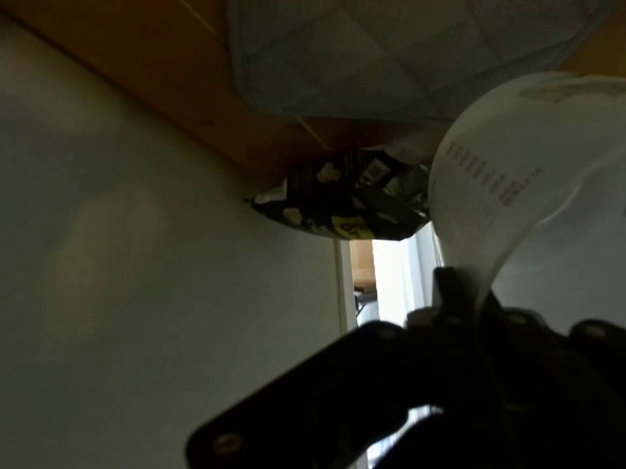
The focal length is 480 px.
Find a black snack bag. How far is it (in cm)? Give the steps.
Position in the image: (352, 196)
Edges: (339, 238), (340, 152)
Apparent span = √((340 - 339)² + (238 - 152)²) = 86 px
Actual span ≈ 7.7 cm
Depth = focal length × actual span / apparent span = 480 × 7.7 / 86 = 43.0 cm
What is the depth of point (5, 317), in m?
0.253
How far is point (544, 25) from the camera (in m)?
0.264
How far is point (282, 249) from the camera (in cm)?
50.0
